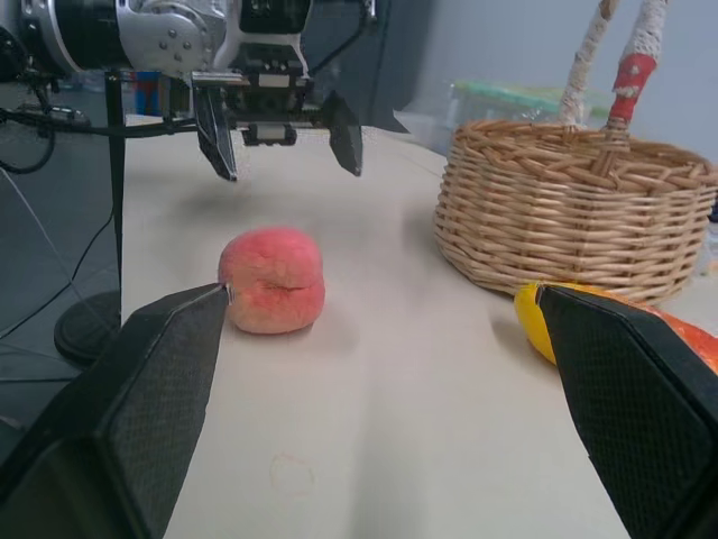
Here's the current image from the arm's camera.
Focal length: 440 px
| pixel (410,282) camera range (cm) | 33.4 |
| the peach at (273,281) depth estimate (cm) | 23.4 |
| pixel (449,311) distance from lens (cm) | 30.1 |
| depth of pixel (218,37) (cm) | 32.4 |
| sensor-to-pixel (444,522) distance (cm) | 16.5 |
| pixel (620,166) camera range (cm) | 27.0 |
| direct distance the peach at (273,281)–pixel (218,37) (cm) | 20.6 |
